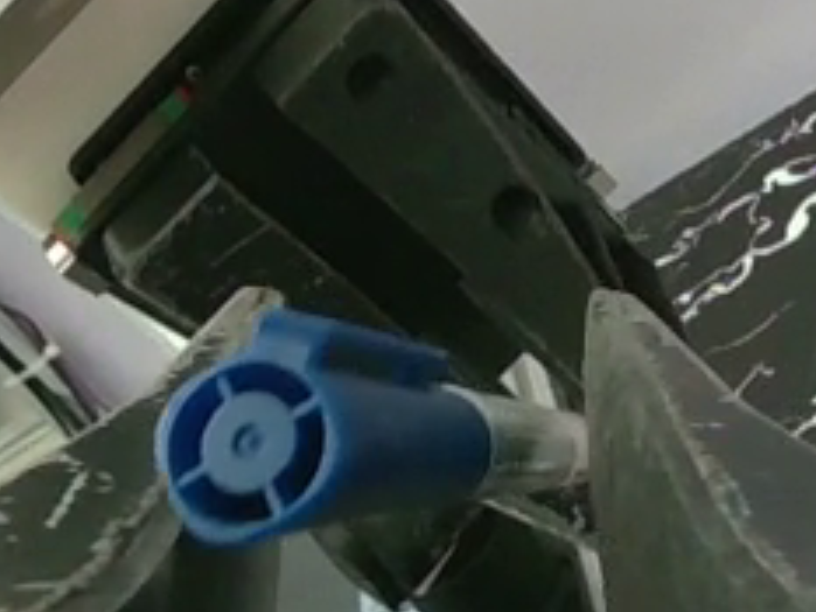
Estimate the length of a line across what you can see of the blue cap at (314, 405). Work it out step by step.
Physical size ≈ 1.4 cm
Edge pixels: (296, 312), (337, 518)
Apparent size = √((337 − 296)² + (518 − 312)²) = 210 px
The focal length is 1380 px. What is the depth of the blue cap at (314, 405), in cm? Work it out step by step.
Distance from the camera = focal length × physical size ÷ apparent size = 1380 × 1.4 ÷ 210 = 9.2 cm
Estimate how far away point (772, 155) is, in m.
0.791
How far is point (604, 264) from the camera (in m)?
0.229
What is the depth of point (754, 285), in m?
0.715
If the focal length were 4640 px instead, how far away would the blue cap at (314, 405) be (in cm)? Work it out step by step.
Distance from the camera = focal length × physical size ÷ apparent size = 4640 × 1.4 ÷ 210 = 30.9 cm
